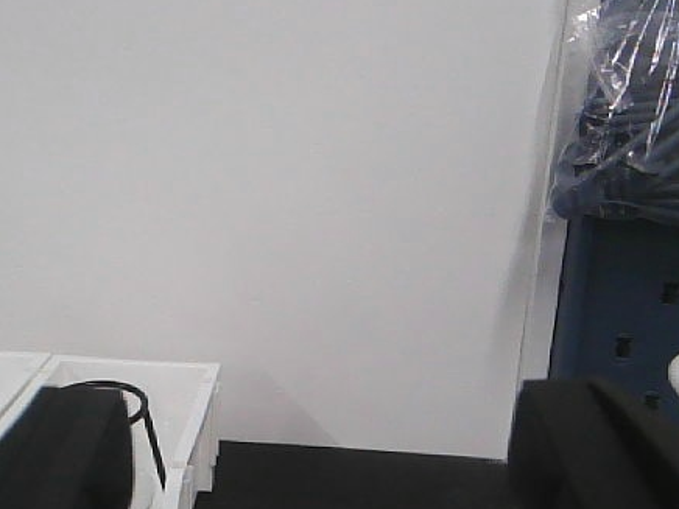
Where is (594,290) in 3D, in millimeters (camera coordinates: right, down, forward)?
(235, 33, 723)

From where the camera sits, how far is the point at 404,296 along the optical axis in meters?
0.762

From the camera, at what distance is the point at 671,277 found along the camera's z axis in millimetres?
719

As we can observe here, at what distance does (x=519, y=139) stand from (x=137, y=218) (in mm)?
370

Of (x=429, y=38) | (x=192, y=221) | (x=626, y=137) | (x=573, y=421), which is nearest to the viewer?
(x=573, y=421)

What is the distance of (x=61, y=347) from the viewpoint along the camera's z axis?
0.784 m

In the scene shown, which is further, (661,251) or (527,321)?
(527,321)

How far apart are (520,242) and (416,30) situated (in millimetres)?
223

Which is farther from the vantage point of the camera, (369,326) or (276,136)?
(369,326)

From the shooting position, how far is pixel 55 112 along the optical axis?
716 millimetres

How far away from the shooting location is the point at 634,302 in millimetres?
726

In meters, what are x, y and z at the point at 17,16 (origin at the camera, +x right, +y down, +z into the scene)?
(-0.292, -0.217, 0.692)

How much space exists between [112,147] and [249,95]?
0.140 m

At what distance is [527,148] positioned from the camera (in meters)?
0.719

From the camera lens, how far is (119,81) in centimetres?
70.7

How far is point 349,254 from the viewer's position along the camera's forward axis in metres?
0.750

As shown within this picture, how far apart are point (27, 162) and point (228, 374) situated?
0.937 ft

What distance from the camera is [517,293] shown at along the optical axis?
0.758 metres

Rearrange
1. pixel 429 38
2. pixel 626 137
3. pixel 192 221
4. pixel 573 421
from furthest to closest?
pixel 192 221
pixel 429 38
pixel 626 137
pixel 573 421

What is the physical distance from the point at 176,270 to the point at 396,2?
32.8 centimetres

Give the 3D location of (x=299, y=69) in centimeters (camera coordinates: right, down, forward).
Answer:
(-3.6, -17.0, 70.2)

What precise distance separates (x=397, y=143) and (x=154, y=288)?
0.913 ft
